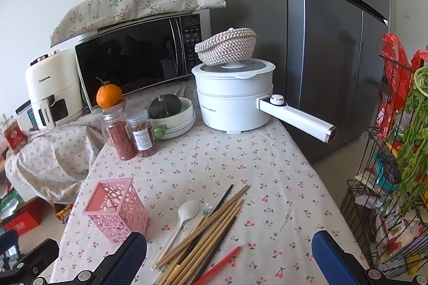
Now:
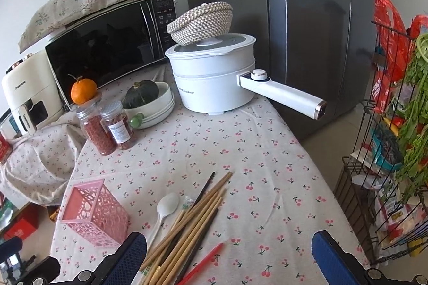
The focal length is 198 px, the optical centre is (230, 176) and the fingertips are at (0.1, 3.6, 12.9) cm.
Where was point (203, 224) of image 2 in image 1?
[222, 229]
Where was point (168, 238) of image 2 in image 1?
[188, 240]
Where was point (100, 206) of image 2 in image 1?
[127, 202]
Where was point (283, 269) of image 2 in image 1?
[294, 271]
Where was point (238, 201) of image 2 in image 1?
[254, 211]
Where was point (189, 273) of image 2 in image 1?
[207, 272]
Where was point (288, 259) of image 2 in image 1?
[299, 263]
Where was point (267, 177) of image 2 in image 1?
[281, 192]
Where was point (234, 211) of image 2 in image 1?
[250, 219]
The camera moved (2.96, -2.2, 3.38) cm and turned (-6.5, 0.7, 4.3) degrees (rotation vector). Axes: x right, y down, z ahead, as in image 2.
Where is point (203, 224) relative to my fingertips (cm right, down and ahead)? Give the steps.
Same point in image 1: (222, 229)
Lens distortion: small
With the camera's turn undone = (222, 229) rotated by (6.5, -0.7, -4.3) degrees = (223, 206)
Parallax in x = 223 − 203 = 20 px
Pixels from centre = 223 − 230 = -7 px
Depth = (focal length × move right − pixels from centre × move ahead) ÷ parallax = (198 × 2.96 − (-7) × 3.38) ÷ 20 = (586.08 − (-23.66)) ÷ 20 = 609.74 ÷ 20 = 30.5 cm
Right of the camera ≈ -4.3 cm
Down from the camera ≈ 7.6 cm
Offset = (right, down, depth) − fingertips = (-4.3, 7.6, 30.5) − (0.1, 3.6, 12.9) = (-4.4, 4.0, 17.6) cm
Between the fingers? no
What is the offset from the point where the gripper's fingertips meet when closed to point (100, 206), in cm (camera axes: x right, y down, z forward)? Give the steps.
Same point in image 1: (127, 202)
Lens distortion: too large to triangulate
Depth ≈ 24.2 cm
Right of the camera ≈ -19.0 cm
Down from the camera ≈ 4.4 cm
Offset = (right, down, depth) − fingertips = (-19.0, 4.4, 24.2) − (0.1, 3.6, 12.9) = (-19.1, 0.8, 11.3) cm
Between the fingers? no
